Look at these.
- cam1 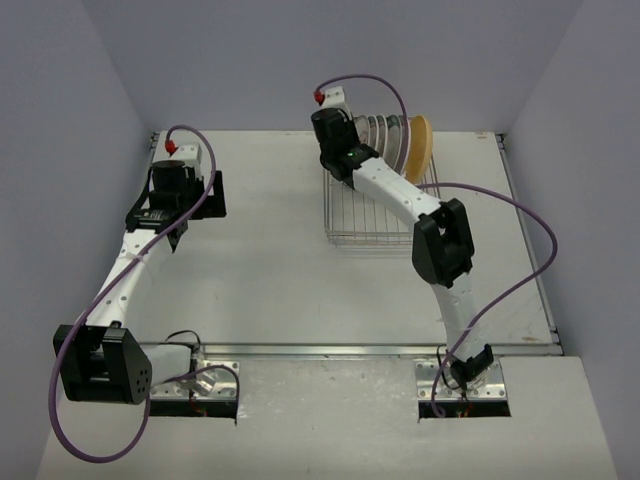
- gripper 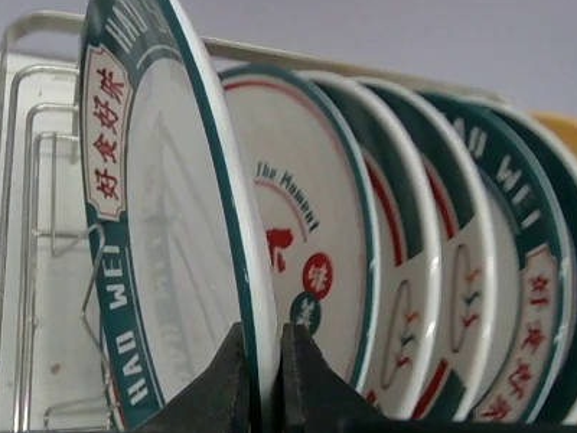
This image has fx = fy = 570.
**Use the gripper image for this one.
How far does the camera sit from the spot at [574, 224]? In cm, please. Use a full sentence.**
The estimated depth of the spot at [574, 224] from the camera is 23.0 centimeters.

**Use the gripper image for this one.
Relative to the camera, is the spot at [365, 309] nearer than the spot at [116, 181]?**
yep

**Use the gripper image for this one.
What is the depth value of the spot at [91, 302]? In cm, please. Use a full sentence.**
The spot at [91, 302] sits 32.9 centimeters from the camera.

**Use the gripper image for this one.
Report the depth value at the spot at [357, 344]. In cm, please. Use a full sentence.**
The spot at [357, 344] has a depth from the camera of 19.7 centimeters.

